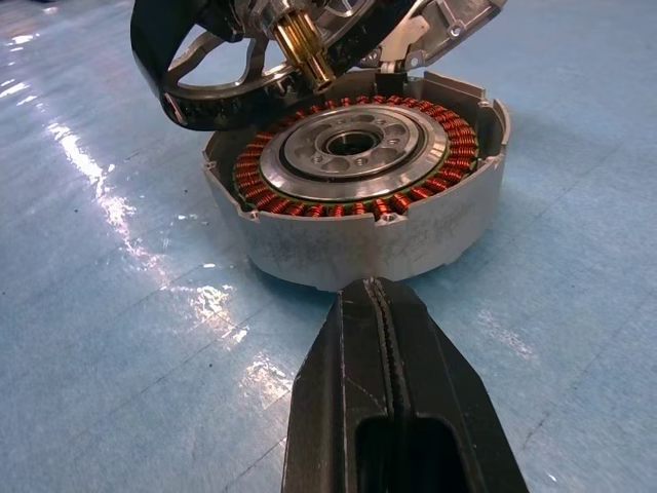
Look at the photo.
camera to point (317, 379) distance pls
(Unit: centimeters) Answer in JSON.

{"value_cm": 6.6}

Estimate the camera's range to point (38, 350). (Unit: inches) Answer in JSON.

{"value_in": 5.3}

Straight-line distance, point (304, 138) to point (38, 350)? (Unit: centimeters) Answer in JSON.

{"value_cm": 11.5}

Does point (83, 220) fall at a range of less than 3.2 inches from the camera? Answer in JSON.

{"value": false}

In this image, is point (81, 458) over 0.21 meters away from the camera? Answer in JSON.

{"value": false}

